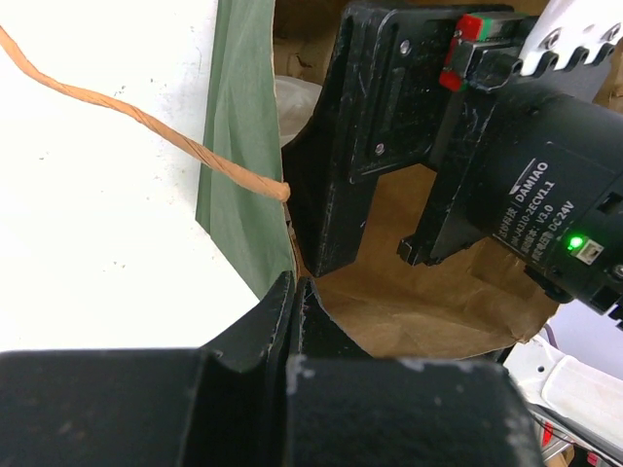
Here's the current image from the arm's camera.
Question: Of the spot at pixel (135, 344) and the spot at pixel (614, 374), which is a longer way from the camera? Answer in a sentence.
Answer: The more distant is the spot at pixel (614, 374).

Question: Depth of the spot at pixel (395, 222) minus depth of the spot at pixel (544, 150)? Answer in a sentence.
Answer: It's 6.1 inches deeper.

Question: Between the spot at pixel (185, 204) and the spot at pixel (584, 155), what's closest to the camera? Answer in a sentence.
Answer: The closer one is the spot at pixel (584, 155).

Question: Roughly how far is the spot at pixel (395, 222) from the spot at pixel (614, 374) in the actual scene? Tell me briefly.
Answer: Roughly 25.4 inches.

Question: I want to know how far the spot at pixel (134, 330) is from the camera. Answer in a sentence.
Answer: It's 14.3 inches away.

